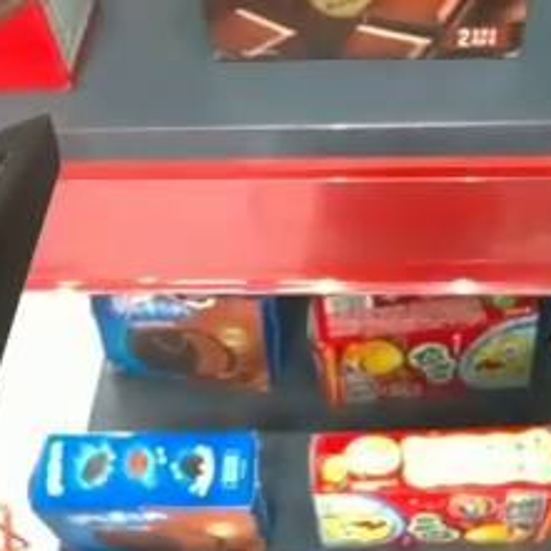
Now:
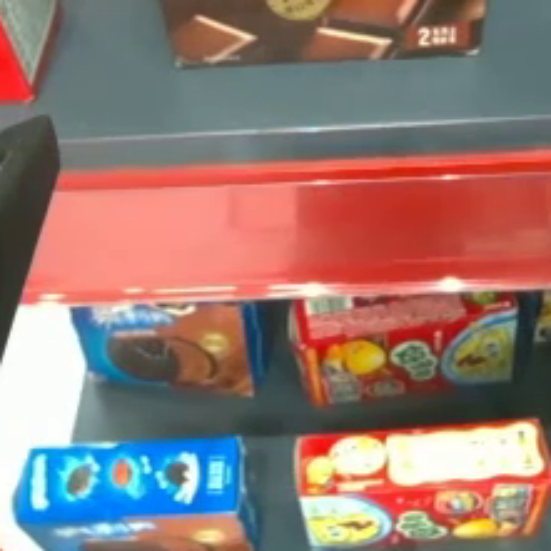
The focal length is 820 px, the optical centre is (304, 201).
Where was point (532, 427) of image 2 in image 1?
[549, 434]
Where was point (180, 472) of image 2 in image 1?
[195, 464]
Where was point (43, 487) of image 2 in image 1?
[59, 473]
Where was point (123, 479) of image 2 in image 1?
[138, 469]
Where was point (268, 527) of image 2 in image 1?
[280, 523]
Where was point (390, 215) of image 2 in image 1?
[424, 215]
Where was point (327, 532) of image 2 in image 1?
[340, 530]
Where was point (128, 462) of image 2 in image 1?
[144, 452]
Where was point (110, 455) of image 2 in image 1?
[126, 444]
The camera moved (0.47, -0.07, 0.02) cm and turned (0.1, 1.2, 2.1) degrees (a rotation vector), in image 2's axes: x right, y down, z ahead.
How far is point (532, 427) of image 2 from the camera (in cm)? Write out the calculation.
Same point in image 1: (549, 434)
Lens distortion: small
With the camera's turn undone = (549, 434) rotated by (-0.1, -1.2, -2.1) degrees = (539, 425)
Disparity in x = 539 − 532 = 7 px, too small to triangulate
Estimated depth ≈ 49.6 cm
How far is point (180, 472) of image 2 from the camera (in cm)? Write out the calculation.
Same point in image 1: (195, 464)
Lens distortion: small
With the camera's turn undone = (195, 464) rotated by (-0.1, -1.2, -2.1) degrees = (187, 470)
Disparity in x = 187 − 180 = 7 px, too small to triangulate
Estimated depth ≈ 48.9 cm
